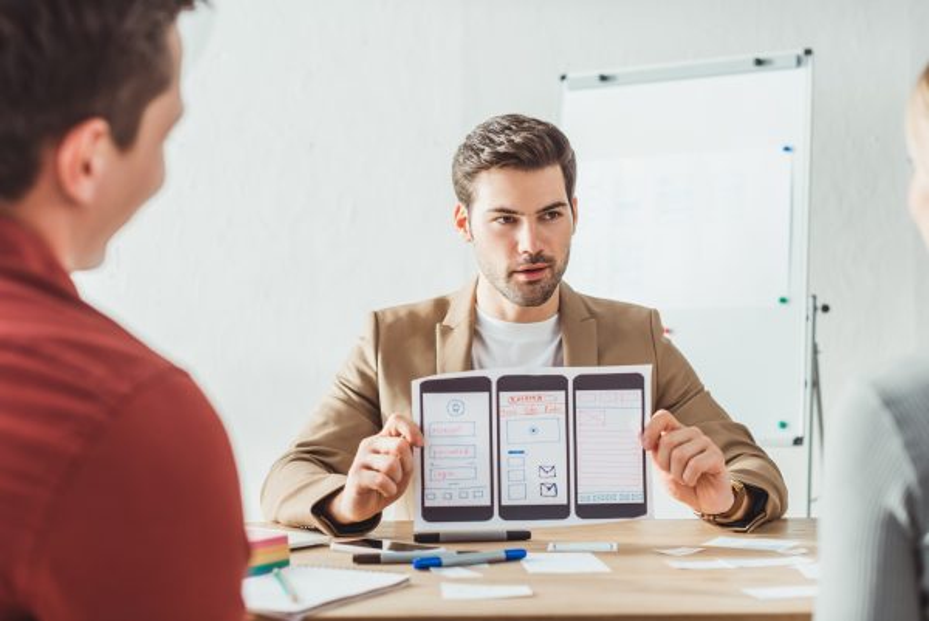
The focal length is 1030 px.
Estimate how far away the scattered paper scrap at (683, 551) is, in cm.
154.7
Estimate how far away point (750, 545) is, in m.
1.61
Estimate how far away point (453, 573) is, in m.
1.40
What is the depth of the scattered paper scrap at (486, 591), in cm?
127.1
